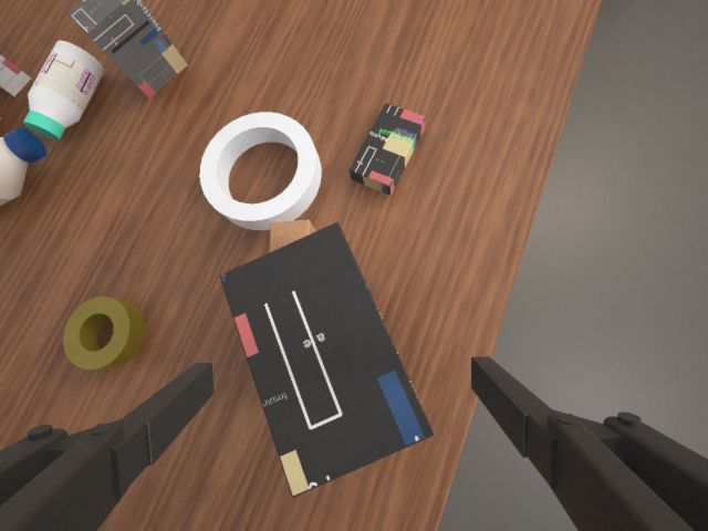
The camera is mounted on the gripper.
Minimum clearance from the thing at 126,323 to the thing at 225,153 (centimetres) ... 11.4 cm
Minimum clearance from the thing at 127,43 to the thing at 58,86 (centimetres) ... 2.6 cm
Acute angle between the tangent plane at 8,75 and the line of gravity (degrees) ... 0°
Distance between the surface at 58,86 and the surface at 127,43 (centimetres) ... 8.9 cm
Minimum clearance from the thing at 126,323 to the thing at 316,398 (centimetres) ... 14.2 cm
